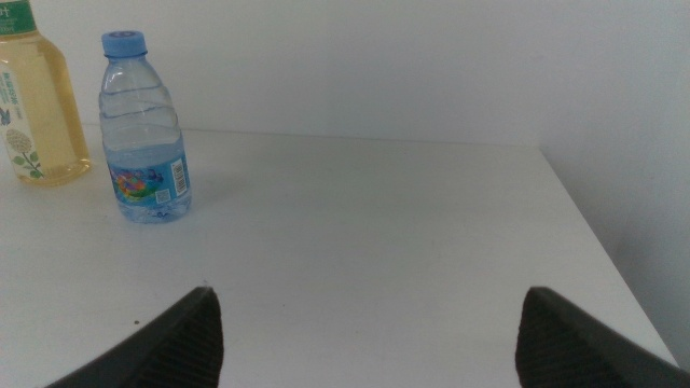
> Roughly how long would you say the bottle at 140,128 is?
It's about 16.4 cm long.
